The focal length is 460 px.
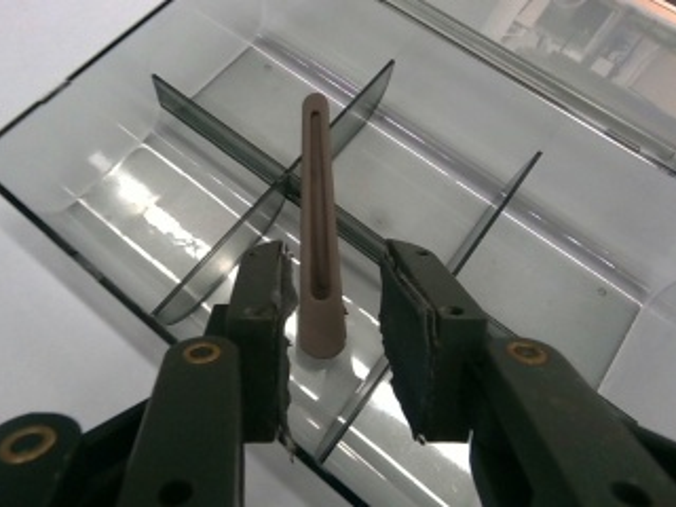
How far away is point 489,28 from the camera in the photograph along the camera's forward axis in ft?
0.70

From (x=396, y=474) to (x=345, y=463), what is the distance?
0.052 ft

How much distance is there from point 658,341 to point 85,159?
0.631 feet

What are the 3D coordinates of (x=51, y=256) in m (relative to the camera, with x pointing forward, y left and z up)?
(0.151, 0.100, -0.001)

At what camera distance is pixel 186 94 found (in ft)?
0.57

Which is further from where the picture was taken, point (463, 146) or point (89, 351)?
point (463, 146)

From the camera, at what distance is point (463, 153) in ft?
0.59

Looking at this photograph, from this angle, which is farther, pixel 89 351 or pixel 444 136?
pixel 444 136

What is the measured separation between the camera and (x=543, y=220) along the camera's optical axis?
0.573 feet

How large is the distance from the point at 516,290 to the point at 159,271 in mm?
123

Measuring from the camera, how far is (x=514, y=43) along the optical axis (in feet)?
0.69

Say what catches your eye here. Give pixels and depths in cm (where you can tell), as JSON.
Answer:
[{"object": "divider", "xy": [210, 125], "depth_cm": 15.6}, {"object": "tan slotted stick", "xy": [317, 231], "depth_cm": 13.9}, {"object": "clear divided box", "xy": [110, 136]}]

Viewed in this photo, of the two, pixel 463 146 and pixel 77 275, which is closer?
pixel 77 275

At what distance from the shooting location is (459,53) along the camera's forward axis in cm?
19.8

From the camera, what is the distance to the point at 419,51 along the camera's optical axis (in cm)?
19.6

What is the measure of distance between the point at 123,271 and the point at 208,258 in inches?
1.58

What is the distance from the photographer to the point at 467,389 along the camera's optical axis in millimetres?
78

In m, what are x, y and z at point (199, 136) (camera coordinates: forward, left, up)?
(0.169, 0.052, 0.044)
